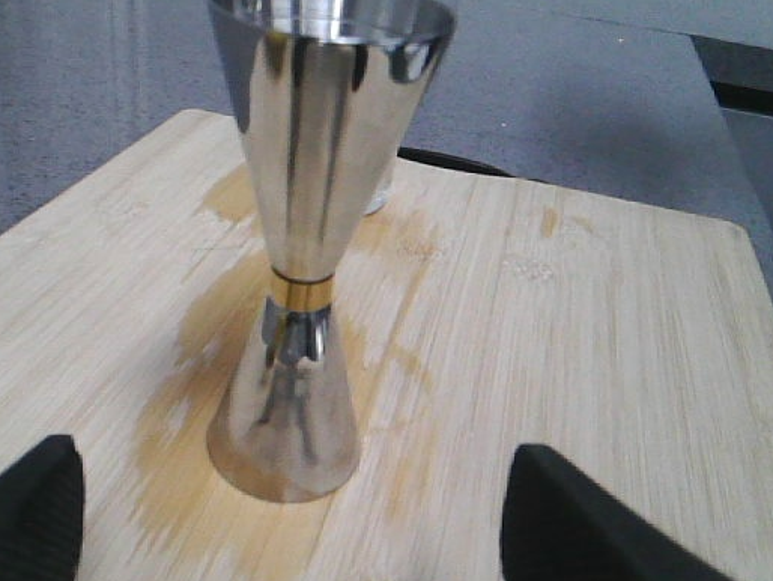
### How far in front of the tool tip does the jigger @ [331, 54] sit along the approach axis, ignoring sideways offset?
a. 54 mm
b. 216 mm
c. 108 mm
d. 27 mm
d.

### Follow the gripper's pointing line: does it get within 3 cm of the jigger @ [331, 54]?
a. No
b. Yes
a.

